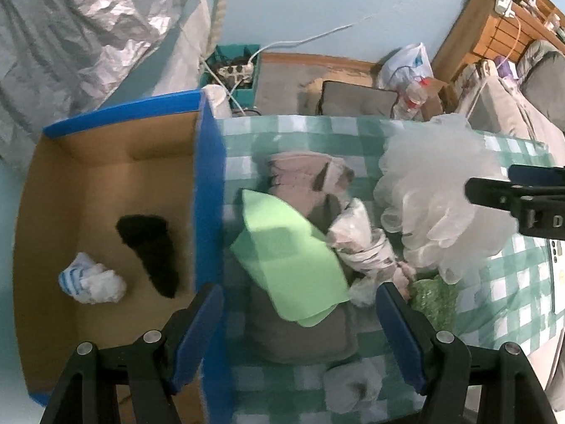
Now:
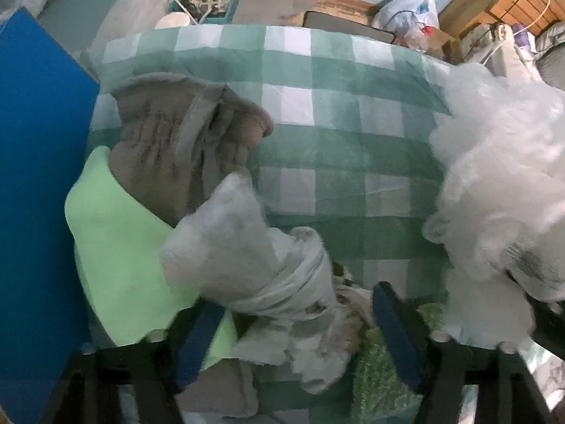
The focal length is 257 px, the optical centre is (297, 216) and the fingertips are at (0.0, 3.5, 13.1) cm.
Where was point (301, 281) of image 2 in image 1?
[384, 243]
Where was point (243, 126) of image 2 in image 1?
[343, 178]
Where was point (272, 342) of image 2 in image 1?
[367, 286]
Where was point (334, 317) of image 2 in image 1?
[395, 271]
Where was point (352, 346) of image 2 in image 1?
[406, 295]
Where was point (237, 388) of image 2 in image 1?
[345, 327]
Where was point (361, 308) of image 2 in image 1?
[407, 271]
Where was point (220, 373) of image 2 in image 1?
[336, 317]
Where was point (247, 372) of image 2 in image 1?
[351, 314]
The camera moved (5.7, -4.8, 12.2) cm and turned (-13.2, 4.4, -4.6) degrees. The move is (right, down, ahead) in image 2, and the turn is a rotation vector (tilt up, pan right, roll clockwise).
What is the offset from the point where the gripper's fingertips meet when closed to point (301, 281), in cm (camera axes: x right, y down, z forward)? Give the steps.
In image 1: (384, 243)
Lens distortion: small
With the camera's turn undone = (384, 243) rotated by (13.2, -4.4, 4.6) degrees = (362, 190)
Shift in y = 190 − 281 = -91 px
Pixels from centre = 190 − 216 = -26 px
Depth = (focal length × move down − pixels from centre × move ahead) ÷ shift = (257 × (-4.8) − (-26) × 12.2) ÷ (-91) = (-1233.6 − (-317.2)) ÷ (-91) = -916.4 ÷ (-91) = 10.1 cm
Right of the camera = (x − centre x) × depth ÷ focal length = (301 − 297) × 10.1 ÷ 257 = 0.2 cm
Down from the camera = (y − centre y) × depth ÷ focal length = (281 − 216) × 10.1 ÷ 257 = 2.6 cm
From the fingertips = (right, down, depth) − fingertips = (0.2, 2.6, 10.1) − (0.0, 3.5, 13.1) = (0.2, -0.9, -3.0) cm
Would the fingertips close on that exact spot? maybe
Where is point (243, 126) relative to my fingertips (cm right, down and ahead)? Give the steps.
In image 1: (343, 178)
Lens distortion: too large to triangulate
Estimated depth ≈ 11.2 cm
Right of the camera ≈ -2.5 cm
Down from the camera ≈ -4.2 cm
From the fingertips = (right, down, depth) − fingertips = (-2.5, -4.2, 11.2) − (0.0, 3.5, 13.1) = (-2.5, -7.7, -1.9) cm
Would the fingertips close on that exact spot? no
